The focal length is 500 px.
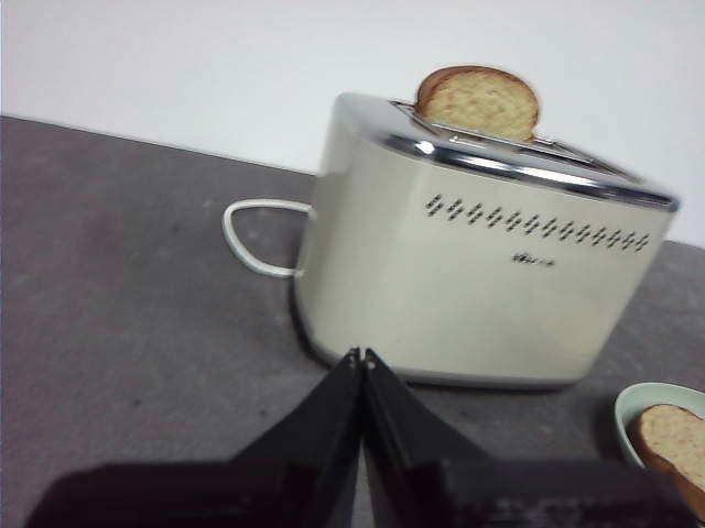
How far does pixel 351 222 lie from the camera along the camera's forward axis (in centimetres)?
31.2

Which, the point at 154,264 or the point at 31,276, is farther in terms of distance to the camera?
the point at 154,264

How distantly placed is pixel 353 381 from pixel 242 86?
27.27 inches

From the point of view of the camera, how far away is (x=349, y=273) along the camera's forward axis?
323 mm

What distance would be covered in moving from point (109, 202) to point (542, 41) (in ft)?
2.205

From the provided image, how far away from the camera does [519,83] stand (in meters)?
0.382

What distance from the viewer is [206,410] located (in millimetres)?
305

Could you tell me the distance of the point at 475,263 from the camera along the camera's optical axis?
12.52 inches

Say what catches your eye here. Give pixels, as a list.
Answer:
- white power cable [232, 239]

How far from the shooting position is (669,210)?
33.8 centimetres

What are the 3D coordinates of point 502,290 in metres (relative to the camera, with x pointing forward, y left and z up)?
(0.333, -0.095, -0.017)

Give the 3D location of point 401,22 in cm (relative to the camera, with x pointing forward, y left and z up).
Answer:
(72.8, -5.9, 35.2)

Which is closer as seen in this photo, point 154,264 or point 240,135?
point 154,264

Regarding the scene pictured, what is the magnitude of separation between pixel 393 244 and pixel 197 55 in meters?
0.531

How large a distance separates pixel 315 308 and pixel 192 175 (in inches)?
14.41

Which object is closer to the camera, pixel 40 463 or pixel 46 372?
pixel 40 463

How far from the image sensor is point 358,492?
281 millimetres

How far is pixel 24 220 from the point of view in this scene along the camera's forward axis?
43.8cm
